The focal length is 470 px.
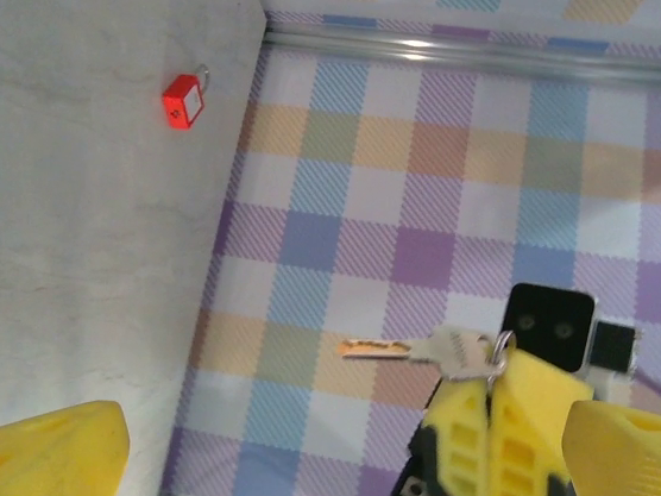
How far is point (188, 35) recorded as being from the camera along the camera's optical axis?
0.497 m

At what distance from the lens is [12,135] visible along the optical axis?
0.983 feet

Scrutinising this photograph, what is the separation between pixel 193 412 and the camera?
69.2cm

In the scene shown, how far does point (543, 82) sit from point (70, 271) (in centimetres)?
71.9

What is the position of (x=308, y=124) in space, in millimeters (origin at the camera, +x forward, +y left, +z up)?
(771, 36, 204)

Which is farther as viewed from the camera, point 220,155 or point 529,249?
point 529,249

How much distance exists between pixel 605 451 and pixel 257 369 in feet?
2.148

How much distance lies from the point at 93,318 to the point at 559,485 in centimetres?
38.8

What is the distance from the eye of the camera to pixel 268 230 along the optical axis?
741 millimetres

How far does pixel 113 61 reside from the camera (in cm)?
38.6

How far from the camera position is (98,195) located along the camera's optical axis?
0.393 m

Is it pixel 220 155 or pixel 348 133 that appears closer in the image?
pixel 220 155

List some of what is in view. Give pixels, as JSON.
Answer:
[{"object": "key", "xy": [425, 346]}]

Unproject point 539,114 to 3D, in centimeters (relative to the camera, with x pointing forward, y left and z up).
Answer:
(73.0, -33.1, 21.1)

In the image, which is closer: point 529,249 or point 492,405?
point 492,405

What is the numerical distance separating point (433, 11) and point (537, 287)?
58.5cm

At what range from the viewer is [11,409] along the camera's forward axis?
0.334m

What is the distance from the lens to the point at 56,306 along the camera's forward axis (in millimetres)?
364
